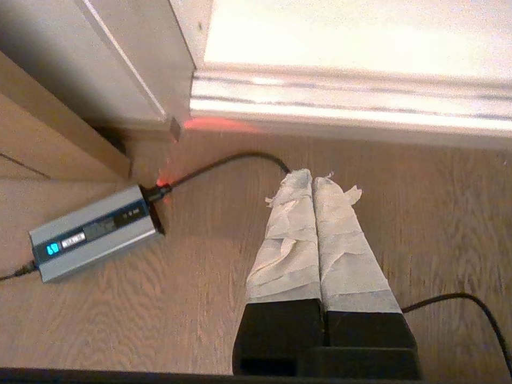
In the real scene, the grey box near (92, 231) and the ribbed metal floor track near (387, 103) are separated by 0.600 m, point to point.
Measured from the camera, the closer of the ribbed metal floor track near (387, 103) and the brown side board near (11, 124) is the brown side board.
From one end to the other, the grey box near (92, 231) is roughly 0.227 m.
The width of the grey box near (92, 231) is 0.102 m.
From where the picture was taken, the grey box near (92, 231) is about 0.635 m away.
